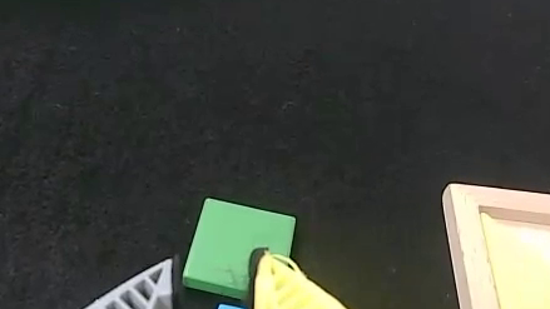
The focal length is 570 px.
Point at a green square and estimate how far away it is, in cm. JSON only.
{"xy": [229, 229], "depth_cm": 20.5}
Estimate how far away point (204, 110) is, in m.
0.251
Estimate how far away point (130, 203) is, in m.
0.220
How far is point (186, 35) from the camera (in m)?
0.280
